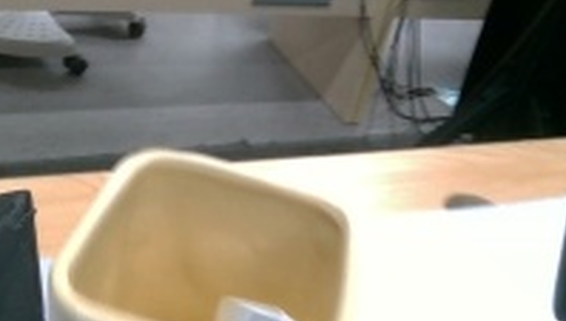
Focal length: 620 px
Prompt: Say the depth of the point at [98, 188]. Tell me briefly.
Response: The depth is 0.39 m.

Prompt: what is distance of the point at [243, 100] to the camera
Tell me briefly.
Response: 1.75 m or so.

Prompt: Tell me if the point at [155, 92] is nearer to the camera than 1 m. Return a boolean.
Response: False

